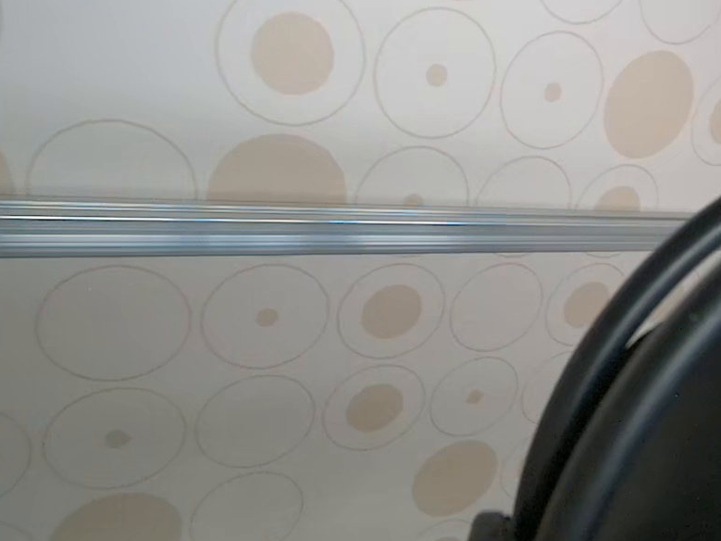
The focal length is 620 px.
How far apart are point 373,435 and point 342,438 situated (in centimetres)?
3.2

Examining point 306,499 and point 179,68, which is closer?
point 179,68

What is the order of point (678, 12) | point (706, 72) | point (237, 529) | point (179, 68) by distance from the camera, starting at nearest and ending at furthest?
1. point (179, 68)
2. point (678, 12)
3. point (706, 72)
4. point (237, 529)

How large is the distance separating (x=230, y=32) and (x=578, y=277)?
40.6cm

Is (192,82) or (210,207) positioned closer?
(192,82)

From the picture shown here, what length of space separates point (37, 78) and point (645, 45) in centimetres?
47.4

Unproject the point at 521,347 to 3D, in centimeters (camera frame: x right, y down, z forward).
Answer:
(18.1, 8.0, 68.3)

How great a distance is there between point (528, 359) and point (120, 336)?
1.289ft

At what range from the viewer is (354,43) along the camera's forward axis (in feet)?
1.587

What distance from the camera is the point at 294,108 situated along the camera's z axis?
50.4cm

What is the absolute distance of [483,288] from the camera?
631 millimetres

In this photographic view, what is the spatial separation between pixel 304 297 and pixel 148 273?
0.402ft

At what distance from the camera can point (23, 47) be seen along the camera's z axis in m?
0.459

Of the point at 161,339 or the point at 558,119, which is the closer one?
the point at 558,119

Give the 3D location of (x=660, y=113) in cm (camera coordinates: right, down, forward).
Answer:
(29.7, -14.5, 55.9)

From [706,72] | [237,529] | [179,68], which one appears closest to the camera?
[179,68]

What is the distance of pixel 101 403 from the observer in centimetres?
61.1

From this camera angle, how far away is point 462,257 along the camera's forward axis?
607 mm

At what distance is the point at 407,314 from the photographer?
62.9 centimetres

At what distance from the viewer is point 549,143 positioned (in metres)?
0.555

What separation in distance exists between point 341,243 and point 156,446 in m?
0.253

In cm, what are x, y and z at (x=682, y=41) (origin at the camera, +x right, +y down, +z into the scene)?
(30.6, -20.5, 52.5)

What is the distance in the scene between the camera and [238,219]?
515 millimetres
